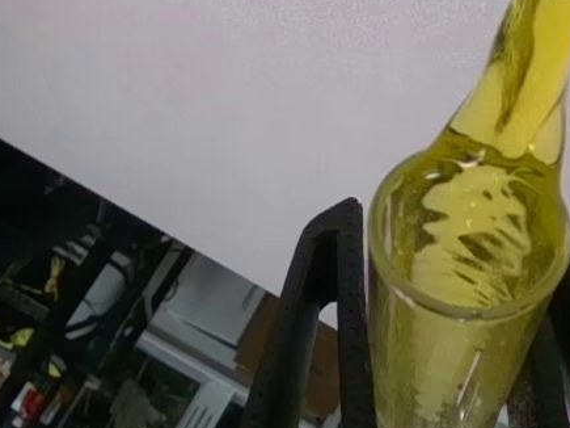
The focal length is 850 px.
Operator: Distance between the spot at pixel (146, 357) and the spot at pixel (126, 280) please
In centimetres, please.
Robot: 74.5 cm
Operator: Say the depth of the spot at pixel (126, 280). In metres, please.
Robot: 2.245 m
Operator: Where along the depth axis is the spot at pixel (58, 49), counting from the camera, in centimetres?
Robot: 34.7 cm
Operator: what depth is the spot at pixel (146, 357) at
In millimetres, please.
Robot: 2916 mm
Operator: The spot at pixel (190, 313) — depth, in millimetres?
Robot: 2859 mm
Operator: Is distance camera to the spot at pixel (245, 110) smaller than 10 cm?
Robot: no
